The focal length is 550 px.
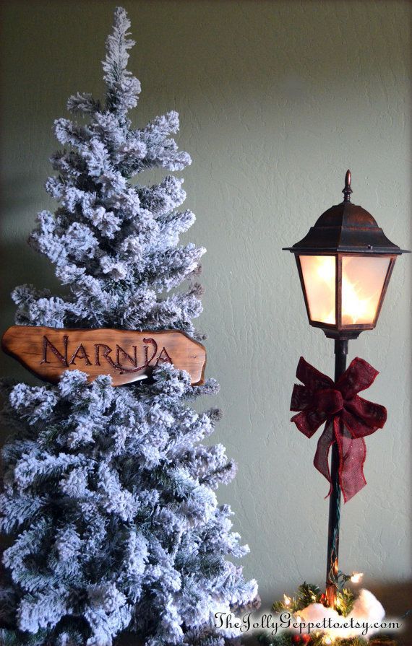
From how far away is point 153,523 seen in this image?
1.15m

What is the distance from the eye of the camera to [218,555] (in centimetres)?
120

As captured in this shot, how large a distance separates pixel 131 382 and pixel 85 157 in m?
0.48

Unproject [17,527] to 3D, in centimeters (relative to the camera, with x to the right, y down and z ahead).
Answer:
(-39, 43, 115)

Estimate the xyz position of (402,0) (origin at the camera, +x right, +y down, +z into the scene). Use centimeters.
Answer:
(53, -87, 149)

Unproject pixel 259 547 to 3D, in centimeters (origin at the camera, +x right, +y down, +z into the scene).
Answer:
(15, 63, 155)

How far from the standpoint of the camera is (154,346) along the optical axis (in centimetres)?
119

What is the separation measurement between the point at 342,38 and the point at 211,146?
1.50ft

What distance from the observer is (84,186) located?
1205 mm

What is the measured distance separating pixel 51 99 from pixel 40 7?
243 millimetres

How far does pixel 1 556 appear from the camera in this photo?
1308mm

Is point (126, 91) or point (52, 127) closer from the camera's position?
point (126, 91)

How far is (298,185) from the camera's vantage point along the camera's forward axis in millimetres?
1508

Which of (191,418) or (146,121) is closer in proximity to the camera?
(191,418)

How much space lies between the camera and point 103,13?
4.79ft

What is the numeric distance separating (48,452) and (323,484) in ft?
2.59

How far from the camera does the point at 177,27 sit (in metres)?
1.47

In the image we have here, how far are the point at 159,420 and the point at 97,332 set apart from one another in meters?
0.23

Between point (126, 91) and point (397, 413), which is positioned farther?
point (397, 413)

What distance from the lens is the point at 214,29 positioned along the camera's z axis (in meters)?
1.48

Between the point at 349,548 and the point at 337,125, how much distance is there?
1.17m
